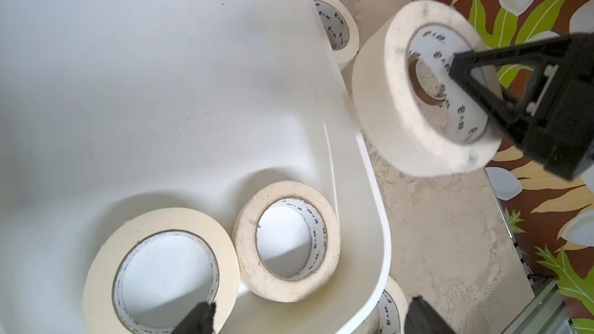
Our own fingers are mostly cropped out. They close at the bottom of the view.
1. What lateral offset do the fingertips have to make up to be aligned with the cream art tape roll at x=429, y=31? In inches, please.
3.2 right
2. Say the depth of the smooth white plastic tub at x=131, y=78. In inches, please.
11.9
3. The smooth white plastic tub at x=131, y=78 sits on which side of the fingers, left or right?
left
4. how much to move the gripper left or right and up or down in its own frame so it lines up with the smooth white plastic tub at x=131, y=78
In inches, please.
7.8 left, 0.9 up
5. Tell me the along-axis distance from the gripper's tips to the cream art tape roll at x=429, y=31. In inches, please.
6.1
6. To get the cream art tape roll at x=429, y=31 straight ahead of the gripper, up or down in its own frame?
up
